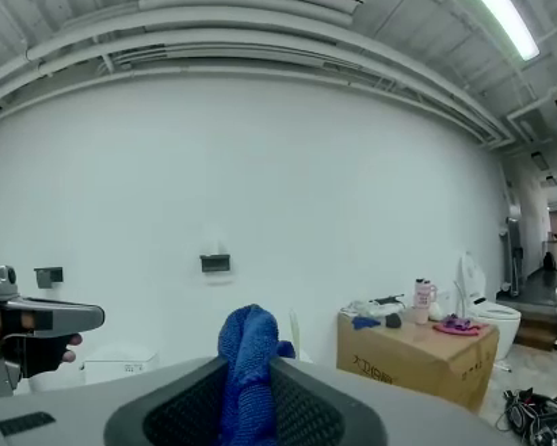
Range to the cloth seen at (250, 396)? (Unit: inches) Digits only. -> 3.0
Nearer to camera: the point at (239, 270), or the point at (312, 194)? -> point at (239, 270)
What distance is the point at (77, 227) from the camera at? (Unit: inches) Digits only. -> 36.0
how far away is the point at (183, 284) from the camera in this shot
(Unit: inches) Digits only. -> 40.9
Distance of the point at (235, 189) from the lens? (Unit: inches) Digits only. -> 48.0
